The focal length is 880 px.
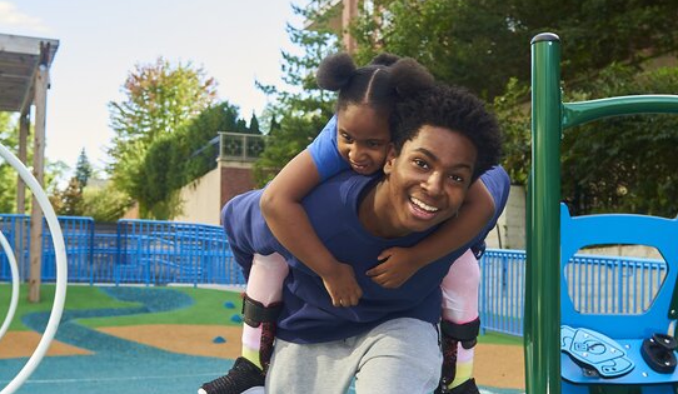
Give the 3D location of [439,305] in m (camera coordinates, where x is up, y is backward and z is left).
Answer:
(-0.33, -2.60, -0.30)

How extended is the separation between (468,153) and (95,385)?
6.99 m

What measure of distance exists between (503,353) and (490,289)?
2.84m

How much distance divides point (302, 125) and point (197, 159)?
548 inches

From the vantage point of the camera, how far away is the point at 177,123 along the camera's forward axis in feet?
159

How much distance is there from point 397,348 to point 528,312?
990mm

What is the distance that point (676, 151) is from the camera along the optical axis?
14192 mm

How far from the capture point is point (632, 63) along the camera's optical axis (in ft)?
60.0

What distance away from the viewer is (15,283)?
4750mm

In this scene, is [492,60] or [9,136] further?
[9,136]

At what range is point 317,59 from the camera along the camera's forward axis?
30064mm

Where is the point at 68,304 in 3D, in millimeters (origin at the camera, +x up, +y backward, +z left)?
(-1775, -14365, 4449)

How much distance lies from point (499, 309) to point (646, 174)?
3.61 metres

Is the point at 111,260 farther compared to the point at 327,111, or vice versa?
the point at 327,111

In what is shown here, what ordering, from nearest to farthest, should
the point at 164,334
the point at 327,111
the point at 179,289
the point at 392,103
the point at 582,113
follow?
the point at 392,103
the point at 582,113
the point at 164,334
the point at 179,289
the point at 327,111

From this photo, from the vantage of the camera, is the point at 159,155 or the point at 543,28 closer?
the point at 543,28

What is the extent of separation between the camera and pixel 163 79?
161ft

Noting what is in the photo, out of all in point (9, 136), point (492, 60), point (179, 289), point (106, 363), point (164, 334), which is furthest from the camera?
point (9, 136)

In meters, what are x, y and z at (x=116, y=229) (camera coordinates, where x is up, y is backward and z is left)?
(-0.76, -20.10, 5.08)

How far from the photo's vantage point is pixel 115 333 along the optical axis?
1212 cm

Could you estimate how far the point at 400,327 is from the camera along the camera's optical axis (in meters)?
2.44

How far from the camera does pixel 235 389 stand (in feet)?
8.90

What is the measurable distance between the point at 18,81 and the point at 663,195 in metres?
10.5
